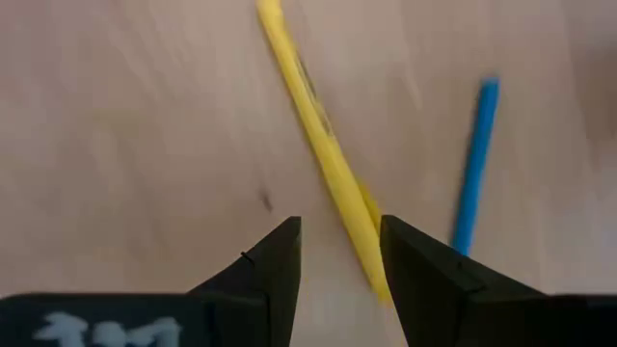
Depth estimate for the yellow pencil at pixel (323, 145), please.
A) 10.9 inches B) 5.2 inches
B
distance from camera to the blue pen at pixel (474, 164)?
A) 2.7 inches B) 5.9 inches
B
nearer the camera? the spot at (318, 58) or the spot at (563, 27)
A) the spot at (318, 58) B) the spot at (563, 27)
A
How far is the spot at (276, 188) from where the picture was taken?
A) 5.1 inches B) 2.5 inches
A
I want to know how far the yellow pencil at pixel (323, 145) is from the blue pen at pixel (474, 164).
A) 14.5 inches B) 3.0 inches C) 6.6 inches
B
